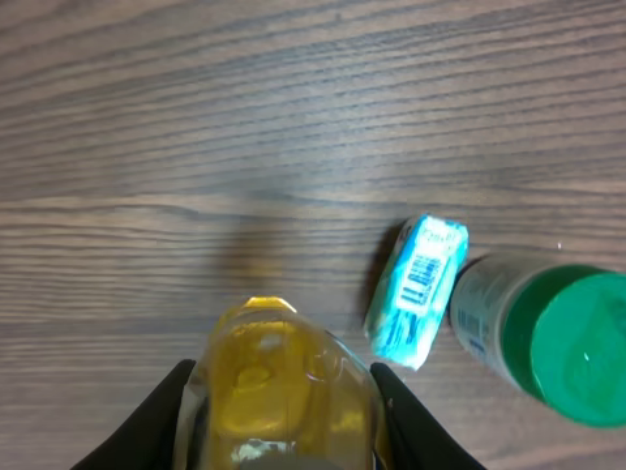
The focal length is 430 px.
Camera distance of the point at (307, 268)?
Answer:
approx. 254 millimeters
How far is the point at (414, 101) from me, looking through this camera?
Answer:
approx. 255 millimeters
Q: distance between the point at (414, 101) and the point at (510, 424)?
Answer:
approx. 208 millimeters
